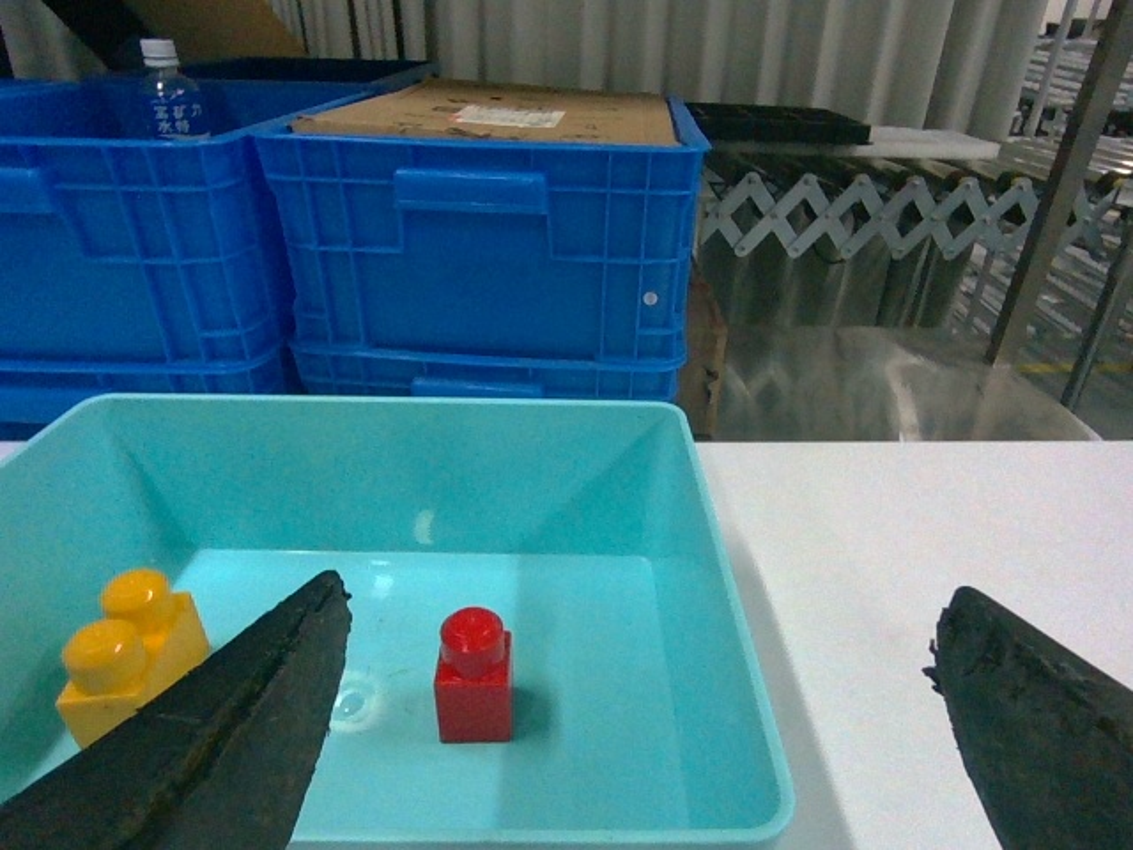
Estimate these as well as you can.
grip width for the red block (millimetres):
30
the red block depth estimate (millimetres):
285
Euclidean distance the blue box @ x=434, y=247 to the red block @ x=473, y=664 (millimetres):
334
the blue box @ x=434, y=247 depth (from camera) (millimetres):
517
